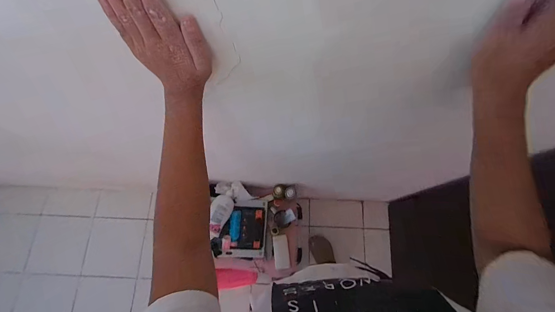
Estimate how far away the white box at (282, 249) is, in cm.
123.3
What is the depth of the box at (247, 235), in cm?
117.8
